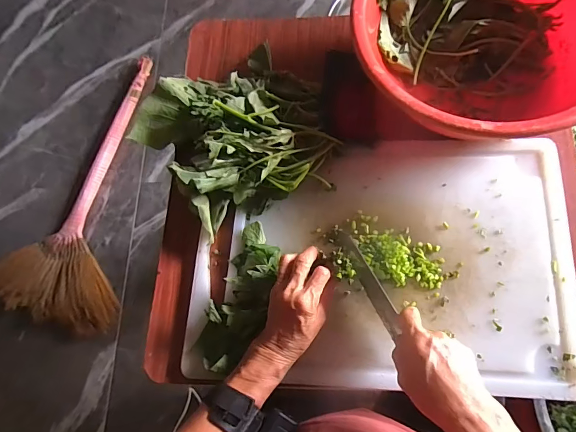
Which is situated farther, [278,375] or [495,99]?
[495,99]

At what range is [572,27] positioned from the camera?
493 millimetres

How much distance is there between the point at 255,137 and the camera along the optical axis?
49.0 cm

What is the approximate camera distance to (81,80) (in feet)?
3.797

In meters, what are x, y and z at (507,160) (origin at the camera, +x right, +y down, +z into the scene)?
(0.299, -0.075, 0.475)

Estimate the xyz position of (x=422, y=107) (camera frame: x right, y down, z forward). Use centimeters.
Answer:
(15.7, -12.3, 41.7)

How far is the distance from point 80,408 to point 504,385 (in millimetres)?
915

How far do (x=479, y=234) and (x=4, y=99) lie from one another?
4.125 feet

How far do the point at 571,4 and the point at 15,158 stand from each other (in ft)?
4.089

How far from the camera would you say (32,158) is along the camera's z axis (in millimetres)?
1070

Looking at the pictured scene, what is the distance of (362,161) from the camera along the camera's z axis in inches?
20.09

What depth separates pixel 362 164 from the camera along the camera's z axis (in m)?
0.509

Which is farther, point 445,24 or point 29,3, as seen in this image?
point 29,3

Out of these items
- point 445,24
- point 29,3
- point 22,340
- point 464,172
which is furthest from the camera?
point 29,3

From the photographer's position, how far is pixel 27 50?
1188mm

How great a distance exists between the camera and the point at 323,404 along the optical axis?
54.2 centimetres

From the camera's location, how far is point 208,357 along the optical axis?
0.437m

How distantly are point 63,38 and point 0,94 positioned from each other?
248mm

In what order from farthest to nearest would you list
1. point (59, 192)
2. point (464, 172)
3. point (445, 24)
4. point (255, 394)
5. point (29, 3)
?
1. point (29, 3)
2. point (59, 192)
3. point (445, 24)
4. point (464, 172)
5. point (255, 394)

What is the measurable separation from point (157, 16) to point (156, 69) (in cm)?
21.4

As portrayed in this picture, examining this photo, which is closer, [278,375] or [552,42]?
[278,375]

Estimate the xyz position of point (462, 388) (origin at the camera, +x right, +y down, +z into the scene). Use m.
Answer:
(0.152, 0.150, 0.295)

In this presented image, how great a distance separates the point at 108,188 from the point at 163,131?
1.807 feet
